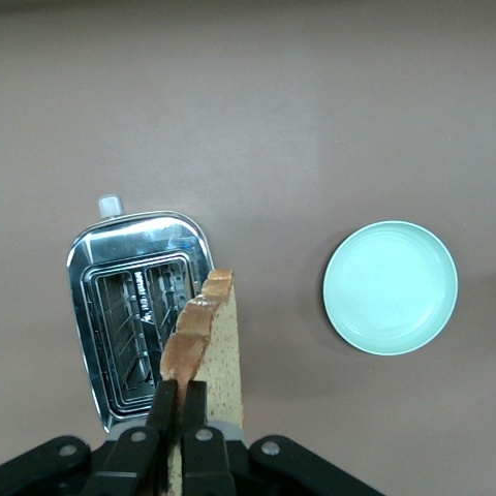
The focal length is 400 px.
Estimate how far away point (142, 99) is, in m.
0.580
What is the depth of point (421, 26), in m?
0.575
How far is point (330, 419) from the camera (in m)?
0.618
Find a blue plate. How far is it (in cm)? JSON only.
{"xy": [392, 274], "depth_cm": 59.6}
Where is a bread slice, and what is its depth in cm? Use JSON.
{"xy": [200, 351], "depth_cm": 16.0}
